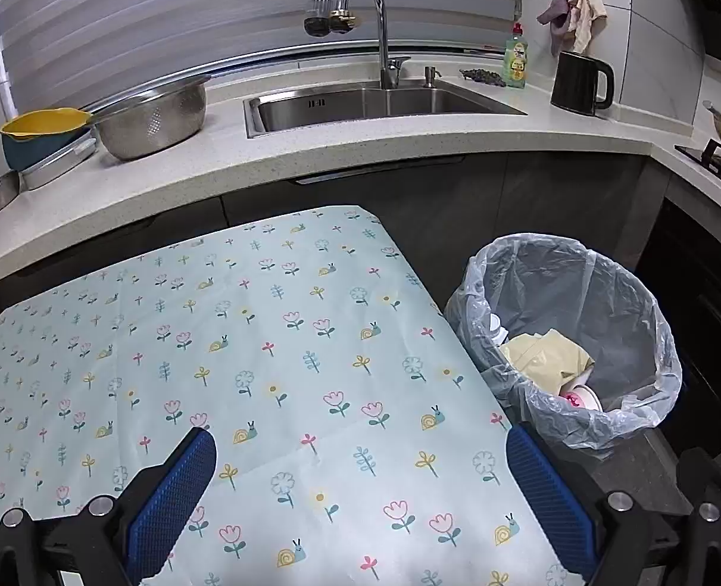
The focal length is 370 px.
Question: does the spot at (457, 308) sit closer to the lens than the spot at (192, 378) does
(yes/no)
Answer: No

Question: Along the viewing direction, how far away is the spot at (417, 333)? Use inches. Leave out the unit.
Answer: 12.2

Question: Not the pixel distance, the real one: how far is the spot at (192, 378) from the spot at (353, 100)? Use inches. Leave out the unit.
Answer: 34.6

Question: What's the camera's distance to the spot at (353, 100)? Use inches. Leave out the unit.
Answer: 35.9

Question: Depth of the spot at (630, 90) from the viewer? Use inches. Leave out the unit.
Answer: 27.7

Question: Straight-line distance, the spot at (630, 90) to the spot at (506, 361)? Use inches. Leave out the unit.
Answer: 39.3

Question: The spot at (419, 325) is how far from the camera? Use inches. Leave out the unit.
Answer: 12.4

